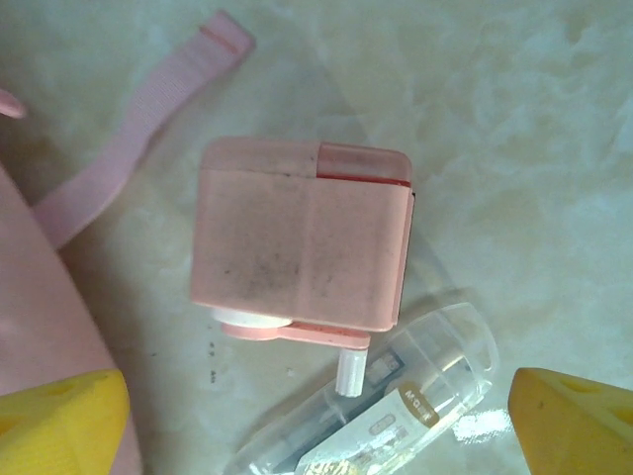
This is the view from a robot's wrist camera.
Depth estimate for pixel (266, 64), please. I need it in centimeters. 18.9 cm
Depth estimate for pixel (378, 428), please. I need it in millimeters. 164 mm
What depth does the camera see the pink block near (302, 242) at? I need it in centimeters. 13.1 cm
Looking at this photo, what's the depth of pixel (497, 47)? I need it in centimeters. 17.3 cm
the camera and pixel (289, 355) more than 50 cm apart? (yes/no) No
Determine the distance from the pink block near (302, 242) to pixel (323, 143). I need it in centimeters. 3.5 cm
